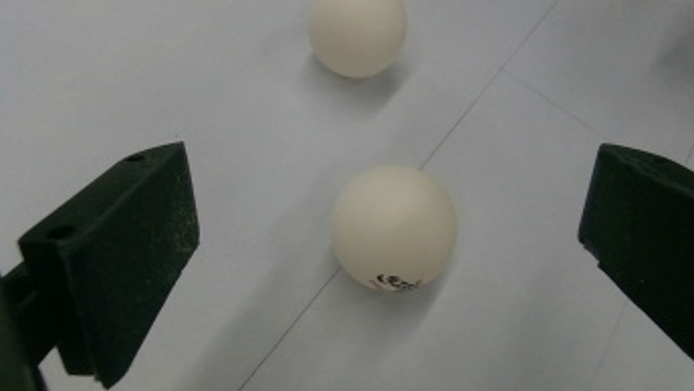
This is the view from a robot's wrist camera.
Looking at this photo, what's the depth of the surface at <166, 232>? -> The surface at <166, 232> is at a depth of 8.5 cm.
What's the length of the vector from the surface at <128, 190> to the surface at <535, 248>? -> The surface at <128, 190> and the surface at <535, 248> are 14.3 cm apart.
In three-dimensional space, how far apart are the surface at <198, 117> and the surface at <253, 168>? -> The straight-line distance between the surface at <198, 117> and the surface at <253, 168> is 3.1 cm.
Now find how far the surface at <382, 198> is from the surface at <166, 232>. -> Going straight from the surface at <166, 232> to the surface at <382, 198> covers 6.0 cm.
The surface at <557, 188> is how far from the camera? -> The distance between the lens and the surface at <557, 188> is 17.8 cm.
